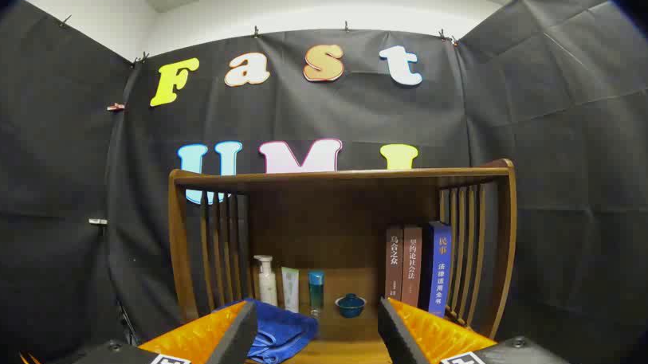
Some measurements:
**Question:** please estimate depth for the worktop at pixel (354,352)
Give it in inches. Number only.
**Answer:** 15.4

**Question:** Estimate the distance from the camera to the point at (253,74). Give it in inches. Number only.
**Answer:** 48.8

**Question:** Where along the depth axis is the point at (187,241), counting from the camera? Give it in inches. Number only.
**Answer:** 15.9

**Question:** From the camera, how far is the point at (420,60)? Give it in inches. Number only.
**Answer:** 47.7

